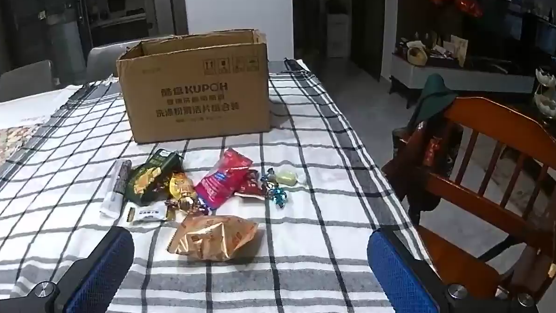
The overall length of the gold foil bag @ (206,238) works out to 3.1 inches.
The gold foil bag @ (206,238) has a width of 1.7 inches.
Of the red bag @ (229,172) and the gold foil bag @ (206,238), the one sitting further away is the red bag.
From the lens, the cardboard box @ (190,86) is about 16.7 inches away.
